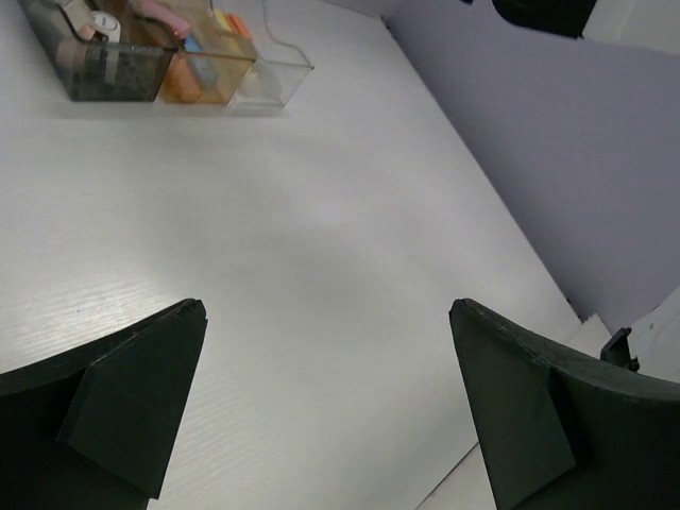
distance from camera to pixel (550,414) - 80 millimetres
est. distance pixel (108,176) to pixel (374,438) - 301 millimetres
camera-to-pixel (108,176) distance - 324 millimetres
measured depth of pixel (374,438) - 345 millimetres
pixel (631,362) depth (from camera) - 401 millimetres
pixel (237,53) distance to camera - 391 millimetres
